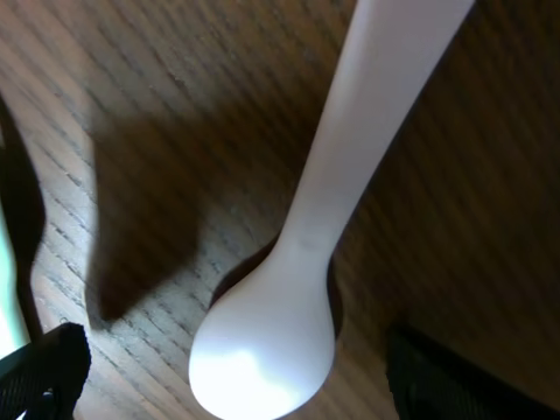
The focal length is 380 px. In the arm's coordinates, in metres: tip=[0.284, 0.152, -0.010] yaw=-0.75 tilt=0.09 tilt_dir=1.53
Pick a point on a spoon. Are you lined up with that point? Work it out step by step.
Spoon: at (263, 345)
Spot straight below the gripper: (230, 344)
Error right in the picture ≈ 0.008 m
Error up in the picture ≈ 0.003 m
Picture right, in the arm's axes = (cos(yaw), sin(yaw)) = (cos(-0.75), sin(-0.75)) = (0.732, -0.682)
Picture up, in the arm's axes = (-sin(yaw), cos(yaw)) = (0.682, 0.732)
Move = error right · picture right + error up · picture up = 0.008 · (0.732, -0.682) + 0.003 · (0.682, 0.732) = (0.008, -0.003) m
Target = tip + move = (0.284, 0.152) + (0.008, -0.003) = (0.292, 0.149) m
Distance to move = √(0.008² + (-0.003)²) = 0.009 m
Lined up (within 0.02 m)? 0.009 < 0.02, so yes
